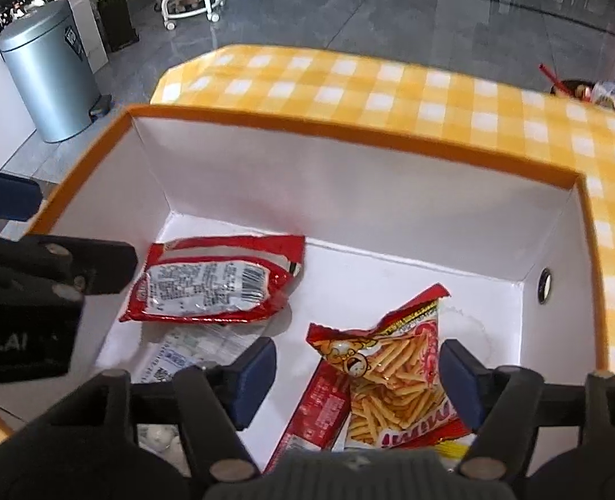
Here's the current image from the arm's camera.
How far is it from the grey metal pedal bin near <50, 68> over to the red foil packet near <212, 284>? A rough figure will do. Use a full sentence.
The grey metal pedal bin near <50, 68> and the red foil packet near <212, 284> sit about 114 cm from each other.
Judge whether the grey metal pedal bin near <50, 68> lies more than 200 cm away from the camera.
Nope
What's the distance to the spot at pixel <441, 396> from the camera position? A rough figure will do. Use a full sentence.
The distance from the camera to the spot at pixel <441, 396> comes out to 20 cm.
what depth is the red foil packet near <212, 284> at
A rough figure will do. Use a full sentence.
In camera coordinates, the red foil packet near <212, 284> has a depth of 26 cm.
